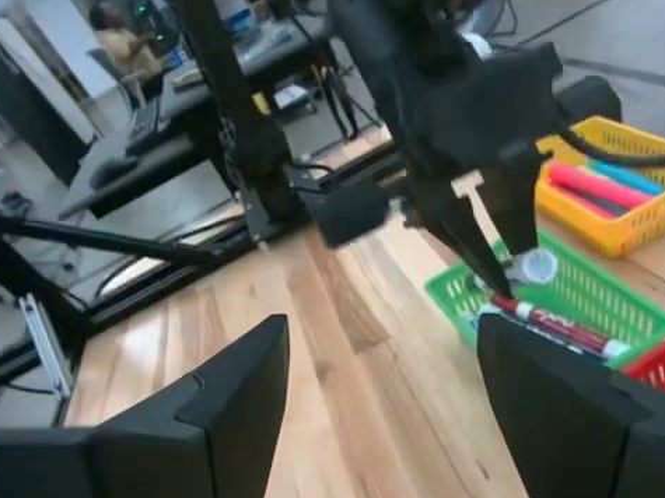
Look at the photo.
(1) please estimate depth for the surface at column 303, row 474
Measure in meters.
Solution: 0.364 meters
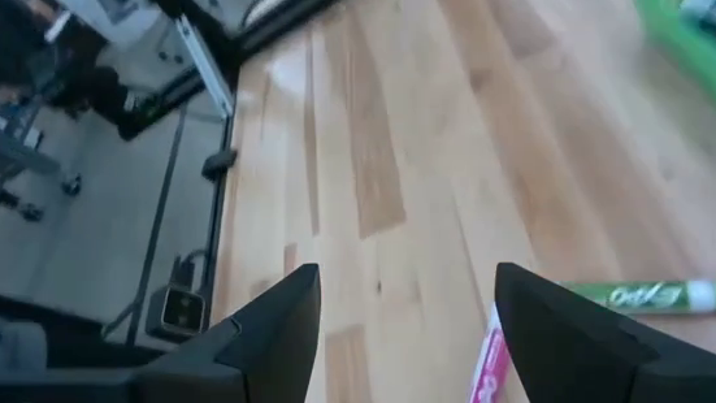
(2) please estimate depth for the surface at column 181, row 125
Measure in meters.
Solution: 2.614 meters
